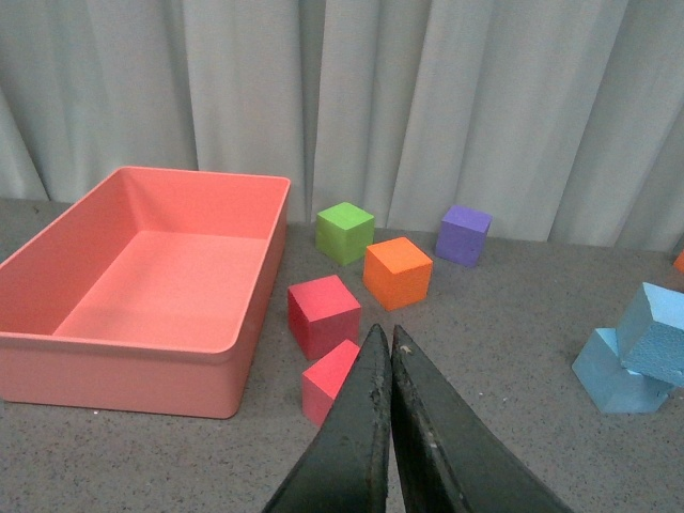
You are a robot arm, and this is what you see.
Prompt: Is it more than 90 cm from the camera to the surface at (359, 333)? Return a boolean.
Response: false

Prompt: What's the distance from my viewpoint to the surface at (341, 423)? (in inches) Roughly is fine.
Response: 3 in

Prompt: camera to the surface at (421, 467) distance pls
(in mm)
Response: 71 mm

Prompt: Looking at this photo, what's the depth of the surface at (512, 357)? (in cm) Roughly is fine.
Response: 48 cm

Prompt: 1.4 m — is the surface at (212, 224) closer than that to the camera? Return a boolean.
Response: true

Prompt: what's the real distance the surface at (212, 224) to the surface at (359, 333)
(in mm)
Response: 291 mm

